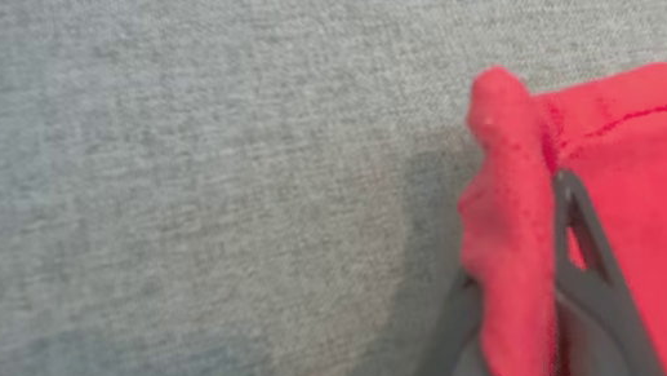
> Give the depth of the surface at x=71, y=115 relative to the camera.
Approx. 113 mm.
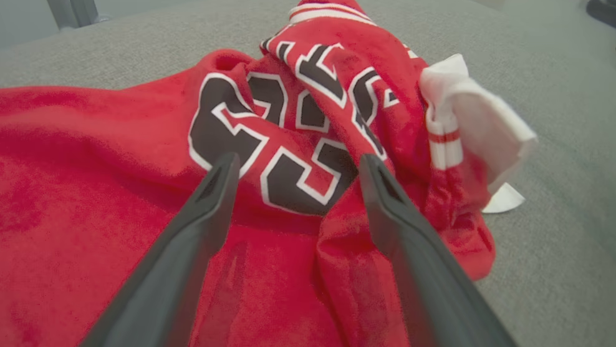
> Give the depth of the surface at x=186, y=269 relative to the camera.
Approx. 69 mm.
